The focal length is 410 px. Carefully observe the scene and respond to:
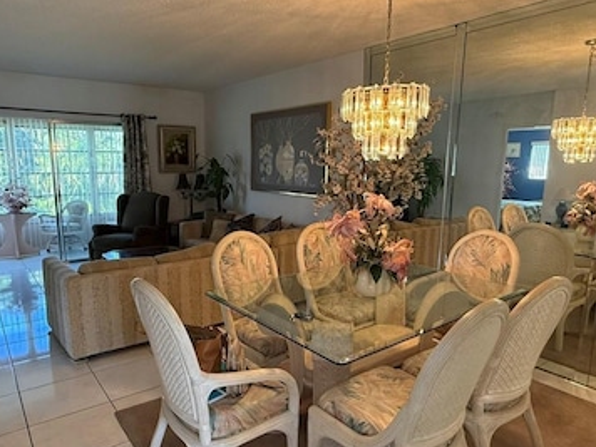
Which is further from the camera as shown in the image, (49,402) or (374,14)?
(374,14)

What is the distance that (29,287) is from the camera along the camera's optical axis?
4.68 meters

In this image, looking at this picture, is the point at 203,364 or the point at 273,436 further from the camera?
the point at 273,436

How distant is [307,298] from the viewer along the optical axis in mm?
2283

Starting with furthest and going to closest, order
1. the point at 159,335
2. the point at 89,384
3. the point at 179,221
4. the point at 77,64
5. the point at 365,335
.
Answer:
the point at 179,221 > the point at 77,64 > the point at 89,384 > the point at 365,335 > the point at 159,335

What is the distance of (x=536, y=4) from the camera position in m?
3.07

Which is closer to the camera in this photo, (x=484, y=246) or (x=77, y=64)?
(x=484, y=246)

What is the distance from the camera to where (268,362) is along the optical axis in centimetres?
224

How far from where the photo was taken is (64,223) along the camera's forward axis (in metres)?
5.88

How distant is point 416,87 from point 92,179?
17.4 ft

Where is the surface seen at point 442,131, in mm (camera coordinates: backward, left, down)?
(-3948, -1328, -838)

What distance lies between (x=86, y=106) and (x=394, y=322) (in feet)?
17.8

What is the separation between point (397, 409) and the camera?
1658mm

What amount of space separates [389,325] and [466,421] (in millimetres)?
497

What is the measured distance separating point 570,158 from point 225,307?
2.64m

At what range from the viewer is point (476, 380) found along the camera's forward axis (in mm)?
1482

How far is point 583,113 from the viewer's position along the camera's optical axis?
3.01m

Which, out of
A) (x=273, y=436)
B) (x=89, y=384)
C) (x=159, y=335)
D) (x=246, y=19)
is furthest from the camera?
(x=246, y=19)

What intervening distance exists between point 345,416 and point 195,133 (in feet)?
19.3

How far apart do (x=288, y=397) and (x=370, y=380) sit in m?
0.37

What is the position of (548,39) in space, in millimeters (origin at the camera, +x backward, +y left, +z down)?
(-3188, -1824, -1338)

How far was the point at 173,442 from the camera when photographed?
2090mm

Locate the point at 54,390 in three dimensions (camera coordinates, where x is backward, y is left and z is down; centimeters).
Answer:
(-255, 157, 108)
